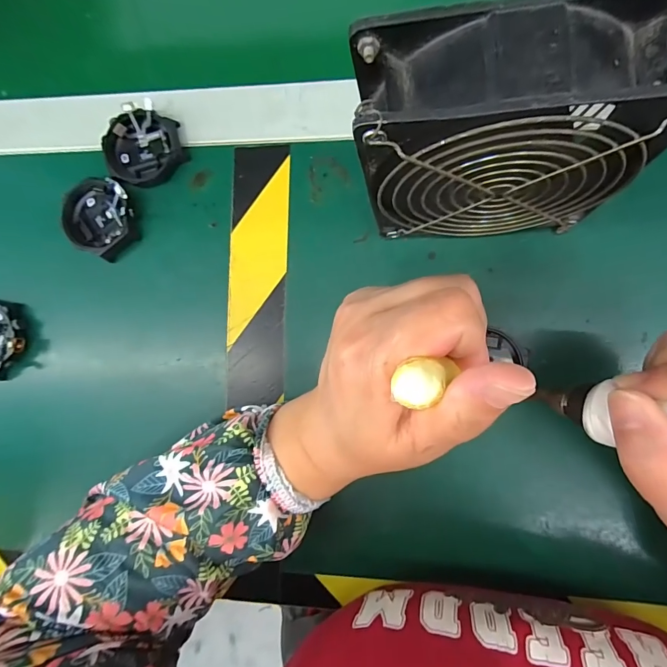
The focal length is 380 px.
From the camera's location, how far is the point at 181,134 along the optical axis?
0.919 feet

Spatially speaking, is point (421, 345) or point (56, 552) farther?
point (56, 552)

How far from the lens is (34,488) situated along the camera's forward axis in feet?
1.72

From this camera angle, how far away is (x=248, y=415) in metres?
0.20

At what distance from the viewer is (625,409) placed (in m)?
0.13

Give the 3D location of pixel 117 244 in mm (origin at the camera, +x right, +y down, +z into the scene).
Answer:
(-144, -60, 280)

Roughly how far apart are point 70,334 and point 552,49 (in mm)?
331

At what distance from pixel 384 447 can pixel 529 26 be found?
15.0cm

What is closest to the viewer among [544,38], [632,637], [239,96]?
[544,38]

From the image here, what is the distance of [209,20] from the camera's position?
0.79 metres

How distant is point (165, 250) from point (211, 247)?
0.115 ft

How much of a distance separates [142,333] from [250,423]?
13.3 cm

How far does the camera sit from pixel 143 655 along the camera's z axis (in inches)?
7.39

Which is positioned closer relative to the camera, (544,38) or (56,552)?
(544,38)

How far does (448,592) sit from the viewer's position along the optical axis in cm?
18.9

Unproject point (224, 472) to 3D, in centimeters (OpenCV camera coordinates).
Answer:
(-4.9, 6.6, 18.4)

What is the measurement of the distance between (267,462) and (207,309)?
0.420 ft

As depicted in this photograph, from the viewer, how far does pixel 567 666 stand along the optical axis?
0.15 meters

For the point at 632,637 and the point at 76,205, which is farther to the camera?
the point at 76,205

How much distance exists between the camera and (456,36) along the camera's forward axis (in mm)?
132

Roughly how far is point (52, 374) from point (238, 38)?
2.660 feet

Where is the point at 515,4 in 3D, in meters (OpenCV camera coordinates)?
(0.061, -0.108, 0.123)

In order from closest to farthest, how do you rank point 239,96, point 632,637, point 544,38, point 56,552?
point 544,38 < point 632,637 < point 56,552 < point 239,96
